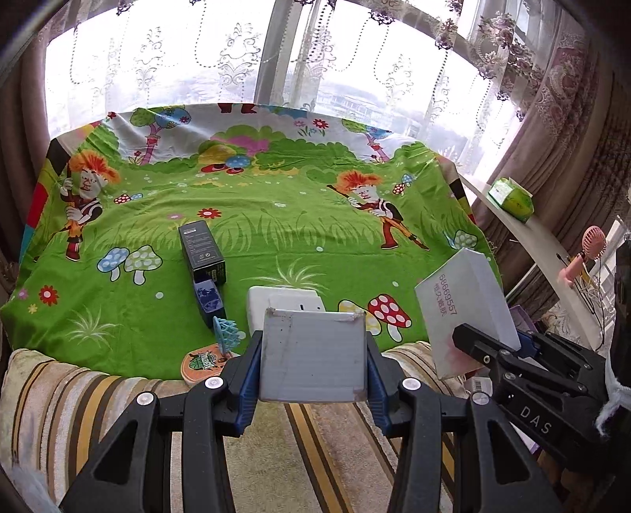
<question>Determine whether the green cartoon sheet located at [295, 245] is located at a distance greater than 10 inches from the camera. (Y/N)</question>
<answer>Y</answer>
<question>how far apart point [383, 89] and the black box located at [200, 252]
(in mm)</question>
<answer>702</answer>
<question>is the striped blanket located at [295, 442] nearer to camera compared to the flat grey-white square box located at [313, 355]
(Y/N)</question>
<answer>N</answer>
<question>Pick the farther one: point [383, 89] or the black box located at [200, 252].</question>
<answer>point [383, 89]</answer>
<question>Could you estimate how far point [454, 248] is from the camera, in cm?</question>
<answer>41</answer>
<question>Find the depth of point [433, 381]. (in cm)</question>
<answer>18</answer>
